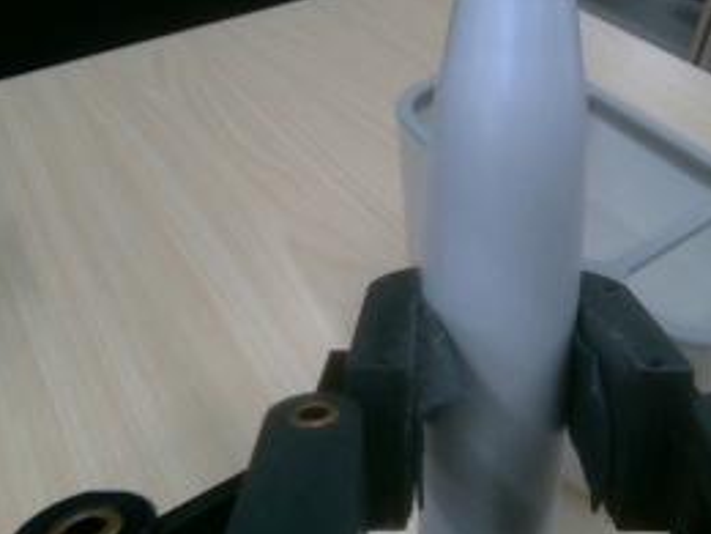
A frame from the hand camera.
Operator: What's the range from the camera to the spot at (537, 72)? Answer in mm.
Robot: 79 mm
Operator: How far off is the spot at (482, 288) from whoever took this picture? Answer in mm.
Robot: 84 mm
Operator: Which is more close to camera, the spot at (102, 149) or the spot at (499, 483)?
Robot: the spot at (499, 483)
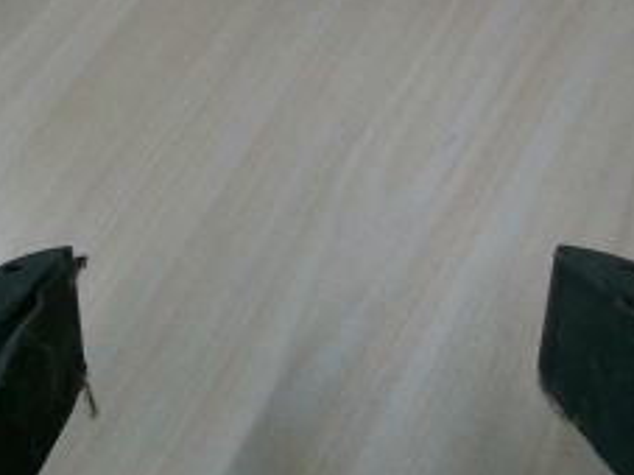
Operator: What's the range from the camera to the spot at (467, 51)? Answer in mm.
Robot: 165 mm
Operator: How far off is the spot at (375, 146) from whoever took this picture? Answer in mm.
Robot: 157 mm
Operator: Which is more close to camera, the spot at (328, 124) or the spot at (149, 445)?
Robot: the spot at (149, 445)
